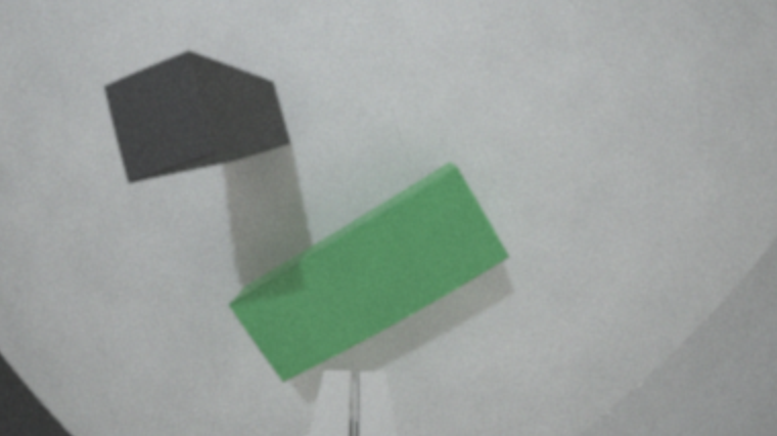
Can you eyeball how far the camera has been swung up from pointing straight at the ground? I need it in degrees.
10°
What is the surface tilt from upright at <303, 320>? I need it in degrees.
90°
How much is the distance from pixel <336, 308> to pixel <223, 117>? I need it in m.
0.107 metres
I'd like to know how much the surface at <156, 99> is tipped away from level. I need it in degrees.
0°
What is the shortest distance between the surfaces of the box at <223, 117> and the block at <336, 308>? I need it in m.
0.050 metres
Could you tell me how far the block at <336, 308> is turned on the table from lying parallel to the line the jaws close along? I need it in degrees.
33°
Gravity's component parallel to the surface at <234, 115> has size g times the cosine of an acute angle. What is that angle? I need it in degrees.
0°
